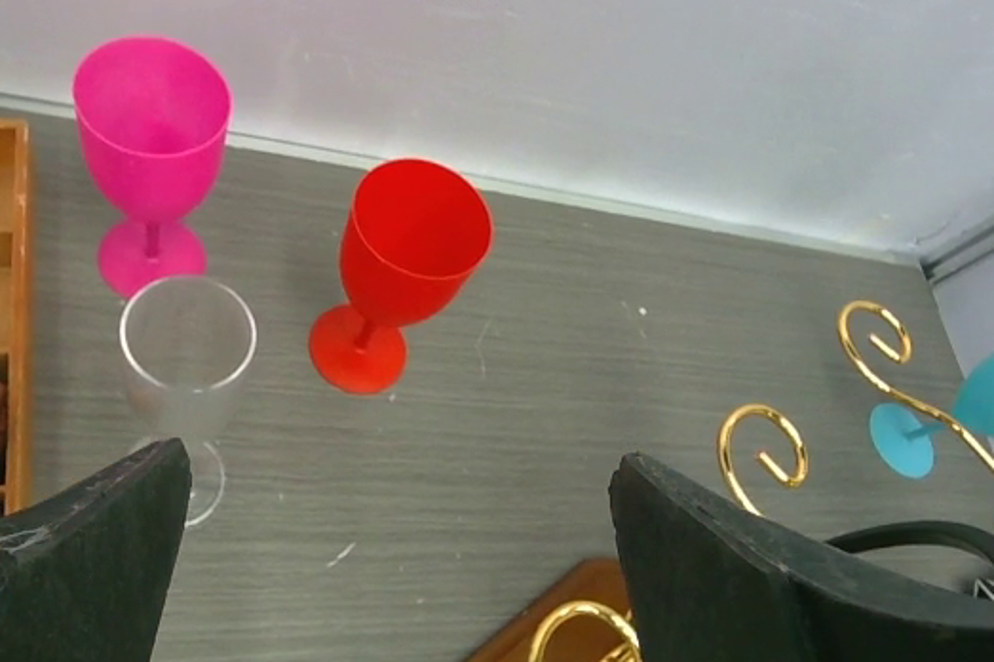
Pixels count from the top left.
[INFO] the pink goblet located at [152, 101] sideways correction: Left by 15.4 centimetres
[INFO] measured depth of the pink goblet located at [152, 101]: 44.7 centimetres
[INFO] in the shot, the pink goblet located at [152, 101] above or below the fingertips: Above
